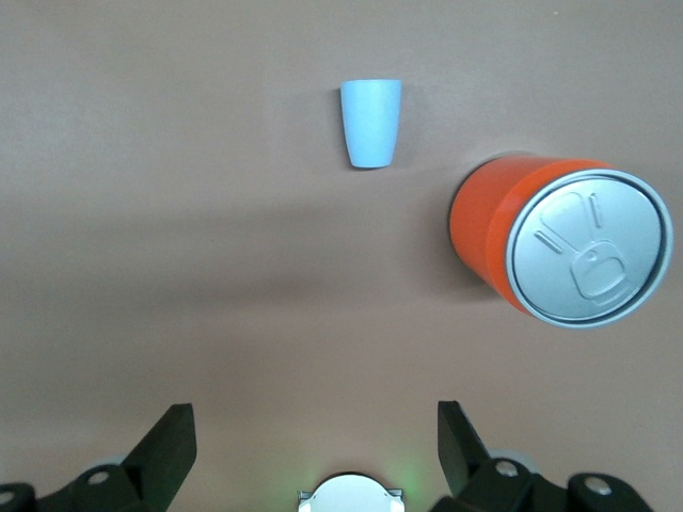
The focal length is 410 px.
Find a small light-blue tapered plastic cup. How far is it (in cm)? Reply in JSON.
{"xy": [370, 101], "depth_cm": 50.9}
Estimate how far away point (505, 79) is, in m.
0.554
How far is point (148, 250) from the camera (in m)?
0.622
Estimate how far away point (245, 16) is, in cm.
53.8
